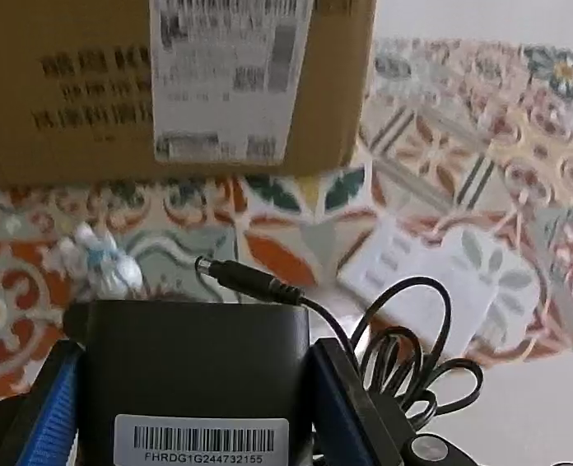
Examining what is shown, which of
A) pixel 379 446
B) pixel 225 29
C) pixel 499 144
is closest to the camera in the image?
pixel 379 446

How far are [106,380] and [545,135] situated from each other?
1.217ft

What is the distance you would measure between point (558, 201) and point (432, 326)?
0.512 ft

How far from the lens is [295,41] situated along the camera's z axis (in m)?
0.234

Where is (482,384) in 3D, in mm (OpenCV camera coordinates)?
(102, 77, 239)

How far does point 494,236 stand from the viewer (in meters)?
0.298

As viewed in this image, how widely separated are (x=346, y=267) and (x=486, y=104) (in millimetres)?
212

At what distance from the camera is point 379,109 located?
14.24 inches

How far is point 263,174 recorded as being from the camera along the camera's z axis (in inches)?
12.13

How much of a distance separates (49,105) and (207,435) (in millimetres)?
211

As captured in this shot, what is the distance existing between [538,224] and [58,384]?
0.304 meters

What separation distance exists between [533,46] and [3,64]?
460 mm

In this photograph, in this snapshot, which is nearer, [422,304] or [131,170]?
[422,304]

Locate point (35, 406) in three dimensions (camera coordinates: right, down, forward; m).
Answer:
(-0.045, 0.032, 0.081)

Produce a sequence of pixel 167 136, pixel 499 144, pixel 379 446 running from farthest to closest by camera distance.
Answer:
pixel 499 144 > pixel 167 136 > pixel 379 446

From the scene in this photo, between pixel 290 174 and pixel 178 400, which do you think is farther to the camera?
pixel 290 174

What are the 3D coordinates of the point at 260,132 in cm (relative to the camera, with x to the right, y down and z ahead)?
(-1.4, -5.6, 27.9)

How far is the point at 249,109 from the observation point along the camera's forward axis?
26.4 cm

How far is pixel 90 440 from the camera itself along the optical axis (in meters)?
0.096

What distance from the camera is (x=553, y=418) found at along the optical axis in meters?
0.231

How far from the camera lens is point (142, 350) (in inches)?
4.08

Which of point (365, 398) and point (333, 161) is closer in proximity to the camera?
point (365, 398)

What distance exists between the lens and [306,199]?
30.7cm
